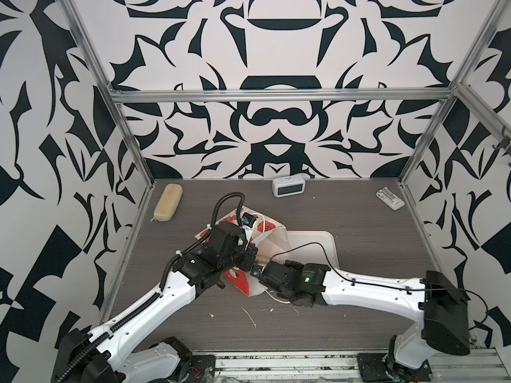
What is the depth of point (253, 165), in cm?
122.2
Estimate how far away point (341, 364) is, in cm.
76.4
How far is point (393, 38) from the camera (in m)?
0.832
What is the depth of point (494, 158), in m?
0.789
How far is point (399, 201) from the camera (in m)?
1.136
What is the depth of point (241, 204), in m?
0.634
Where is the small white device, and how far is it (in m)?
(386, 195), 1.162 m
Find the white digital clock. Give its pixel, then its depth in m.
(286, 186), 1.130 m
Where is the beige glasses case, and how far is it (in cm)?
(167, 205), 110.3 cm
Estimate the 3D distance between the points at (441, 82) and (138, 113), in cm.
111.4
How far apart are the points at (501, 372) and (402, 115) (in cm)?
87.0
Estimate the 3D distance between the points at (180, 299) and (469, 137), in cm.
100.1
